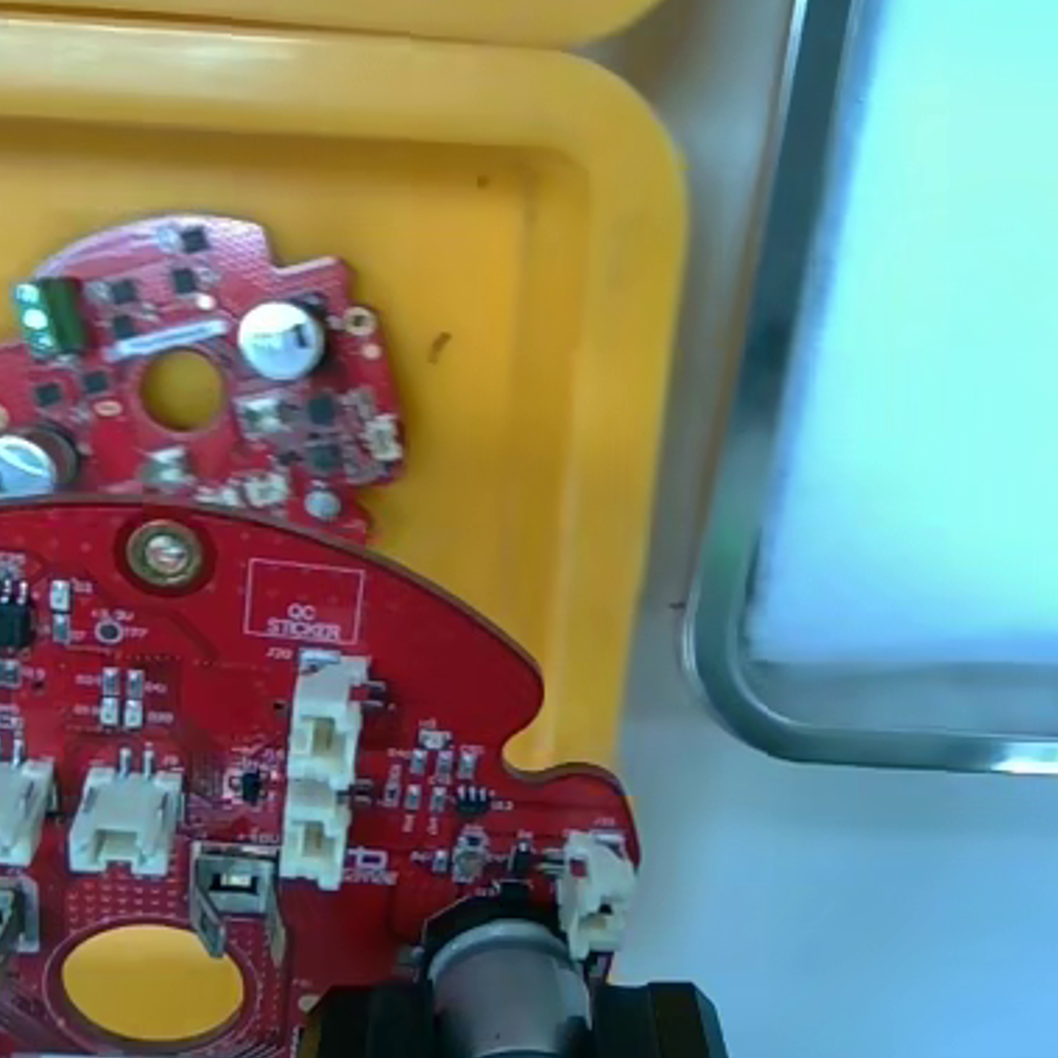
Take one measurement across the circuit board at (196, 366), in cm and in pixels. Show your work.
Actual span ≈ 8.6 cm
Endpoints: (0, 344), (394, 389)
Span in pixels = √((394 - 0)² + (389 - 344)²) = 397 px
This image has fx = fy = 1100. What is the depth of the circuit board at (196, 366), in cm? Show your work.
Depth = focal length · actual span / span in pixels = 1100 · 8.6 / 397 = 23.8 cm
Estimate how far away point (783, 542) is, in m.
0.272
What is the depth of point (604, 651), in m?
0.210
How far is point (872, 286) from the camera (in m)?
0.250
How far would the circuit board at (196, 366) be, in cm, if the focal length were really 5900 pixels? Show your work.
Depth = focal length · actual span / span in pixels = 5900 · 8.6 / 397 = 127.8 cm
